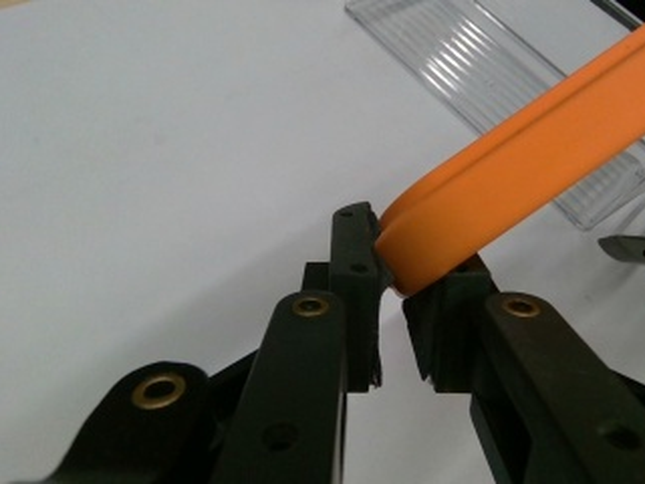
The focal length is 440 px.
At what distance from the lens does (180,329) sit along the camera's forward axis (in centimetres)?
21.9

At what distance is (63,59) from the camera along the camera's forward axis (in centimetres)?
28.9

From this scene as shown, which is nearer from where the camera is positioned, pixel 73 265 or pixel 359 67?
pixel 73 265

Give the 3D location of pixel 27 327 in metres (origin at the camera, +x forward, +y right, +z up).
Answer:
(0.212, -0.135, -0.039)

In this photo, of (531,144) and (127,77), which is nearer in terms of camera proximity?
(531,144)

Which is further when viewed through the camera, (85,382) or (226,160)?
(226,160)

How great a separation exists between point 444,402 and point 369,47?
0.848 feet

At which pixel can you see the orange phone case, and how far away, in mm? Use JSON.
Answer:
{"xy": [561, 142], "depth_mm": 81}

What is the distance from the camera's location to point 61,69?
28.4 centimetres

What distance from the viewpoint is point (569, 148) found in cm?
8.1

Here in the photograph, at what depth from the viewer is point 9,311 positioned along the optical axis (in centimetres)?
21.5

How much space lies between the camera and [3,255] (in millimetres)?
227

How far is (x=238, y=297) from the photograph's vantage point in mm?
230

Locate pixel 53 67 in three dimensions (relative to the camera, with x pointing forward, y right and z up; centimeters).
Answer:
(28.5, -16.5, 10.8)

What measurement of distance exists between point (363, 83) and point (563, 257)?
0.181m

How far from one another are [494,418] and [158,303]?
18.8 centimetres

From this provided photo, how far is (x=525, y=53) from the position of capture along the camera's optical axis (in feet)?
1.158

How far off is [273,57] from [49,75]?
5.45 inches
